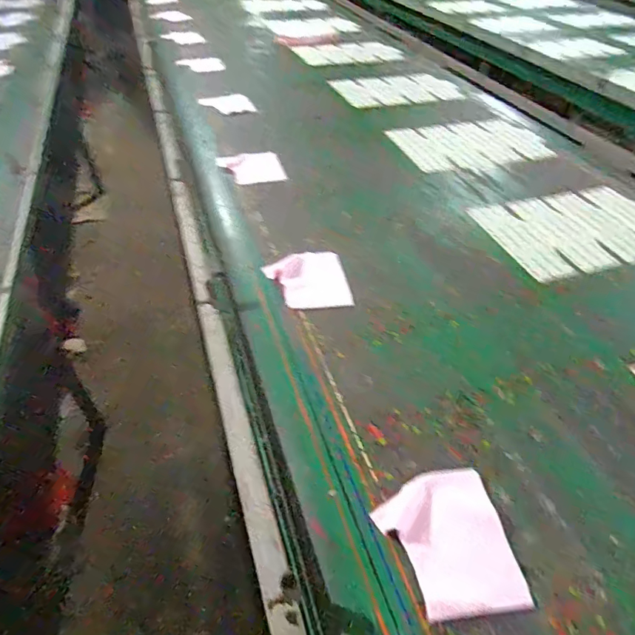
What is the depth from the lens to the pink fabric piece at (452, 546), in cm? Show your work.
Opposite edges: (422, 473), (491, 615)
Actual size parallel to the image plane ≈ 19.8 cm
Size in the image = √((491 - 422)² + (615 - 473)²) = 158 px
Focal length ≈ 440 px
Depth = focal length · actual size / size in the image = 440 · 19.8 / 158 = 55.1 cm
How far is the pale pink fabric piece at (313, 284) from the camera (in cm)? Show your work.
Opposite edges: (265, 276), (343, 269)
Actual size parallel to the image plane ≈ 15.9 cm
Size in the image = √((343 - 265)² + (276 - 269)²) = 78 px
Depth = focal length · actual size / size in the image = 440 · 15.9 / 78 = 89.7 cm
